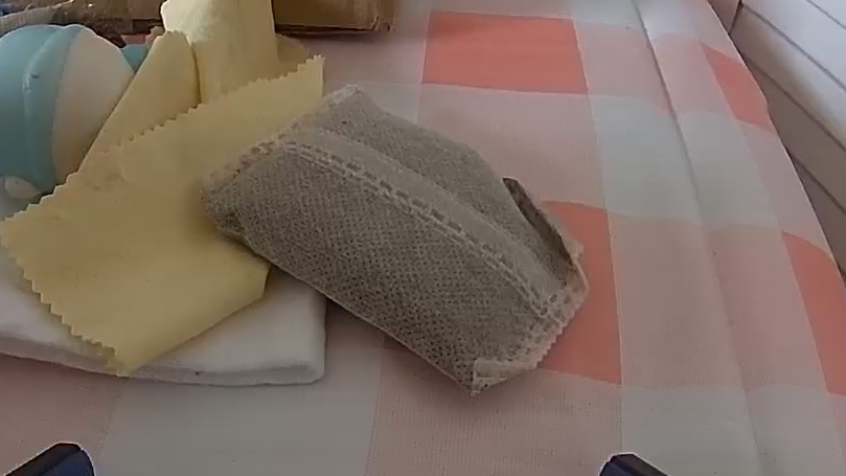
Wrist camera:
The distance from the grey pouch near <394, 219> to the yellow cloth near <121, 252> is 6.2 centimetres.
